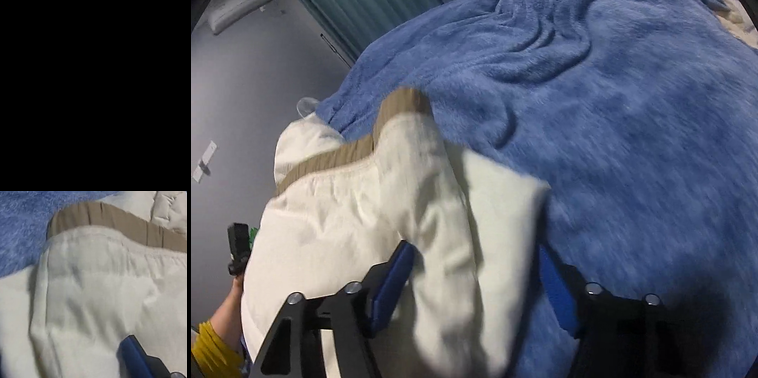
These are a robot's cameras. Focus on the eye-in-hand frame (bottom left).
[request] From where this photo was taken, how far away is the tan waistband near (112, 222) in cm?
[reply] ~13.5 centimetres
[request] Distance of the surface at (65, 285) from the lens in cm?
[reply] ~10.5 centimetres
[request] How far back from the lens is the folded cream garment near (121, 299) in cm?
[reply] ~11.3 centimetres
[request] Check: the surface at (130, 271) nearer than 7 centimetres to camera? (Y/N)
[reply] N
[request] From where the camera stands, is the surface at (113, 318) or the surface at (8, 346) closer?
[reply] The surface at (8, 346)
